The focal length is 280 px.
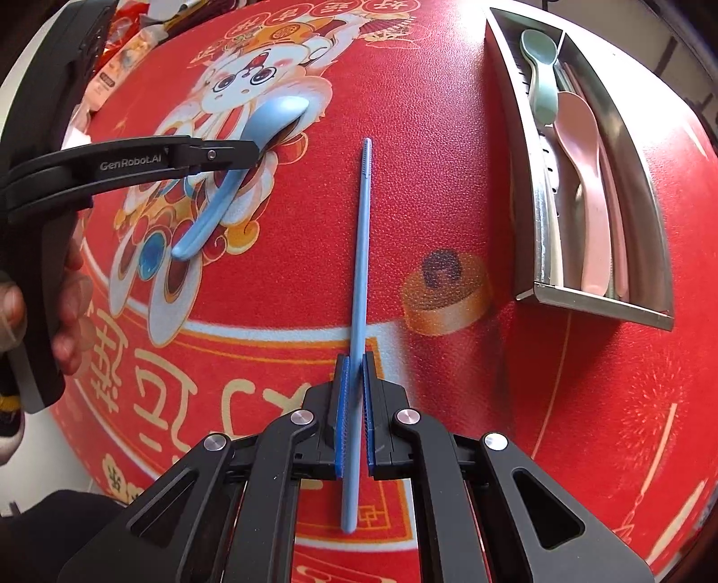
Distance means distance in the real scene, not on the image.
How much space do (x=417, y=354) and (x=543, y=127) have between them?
178 millimetres

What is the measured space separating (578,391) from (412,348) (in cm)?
9.9

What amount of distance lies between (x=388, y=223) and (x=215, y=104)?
21.8cm

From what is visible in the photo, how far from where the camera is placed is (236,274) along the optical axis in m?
0.153

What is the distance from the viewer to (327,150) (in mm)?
157

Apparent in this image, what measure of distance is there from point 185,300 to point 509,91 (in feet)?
0.815

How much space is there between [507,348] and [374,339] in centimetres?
6.7

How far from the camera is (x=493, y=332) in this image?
0.401 ft

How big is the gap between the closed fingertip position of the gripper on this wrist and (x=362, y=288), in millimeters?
42

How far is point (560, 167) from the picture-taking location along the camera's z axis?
12.6 cm

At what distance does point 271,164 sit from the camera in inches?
6.42

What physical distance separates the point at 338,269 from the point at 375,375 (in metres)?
0.062

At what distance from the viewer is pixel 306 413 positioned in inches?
3.12

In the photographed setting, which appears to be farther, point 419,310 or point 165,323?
point 165,323

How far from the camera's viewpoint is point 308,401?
3.59 inches

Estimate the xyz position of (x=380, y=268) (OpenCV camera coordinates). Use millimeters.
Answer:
(13, -15, 138)

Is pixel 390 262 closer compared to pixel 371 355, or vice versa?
pixel 371 355

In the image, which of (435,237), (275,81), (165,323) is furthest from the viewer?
(275,81)

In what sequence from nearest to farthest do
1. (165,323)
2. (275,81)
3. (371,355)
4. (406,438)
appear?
(406,438), (371,355), (165,323), (275,81)

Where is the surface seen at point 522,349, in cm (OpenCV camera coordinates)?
(8.3, 2.5, 11.8)

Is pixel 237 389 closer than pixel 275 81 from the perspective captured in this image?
Yes

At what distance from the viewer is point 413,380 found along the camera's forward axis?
0.413ft

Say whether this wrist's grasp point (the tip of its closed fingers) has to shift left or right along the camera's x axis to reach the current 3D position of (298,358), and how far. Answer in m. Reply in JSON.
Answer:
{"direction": "left", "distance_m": 0.029}

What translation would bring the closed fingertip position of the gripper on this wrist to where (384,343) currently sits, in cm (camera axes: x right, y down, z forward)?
(1.4, -1.5, 0.2)

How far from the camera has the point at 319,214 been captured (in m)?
0.150

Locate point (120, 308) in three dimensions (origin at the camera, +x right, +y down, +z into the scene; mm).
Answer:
(-199, 9, 174)

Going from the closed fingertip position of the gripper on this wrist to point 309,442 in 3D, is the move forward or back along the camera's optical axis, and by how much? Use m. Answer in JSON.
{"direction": "back", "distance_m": 0.057}
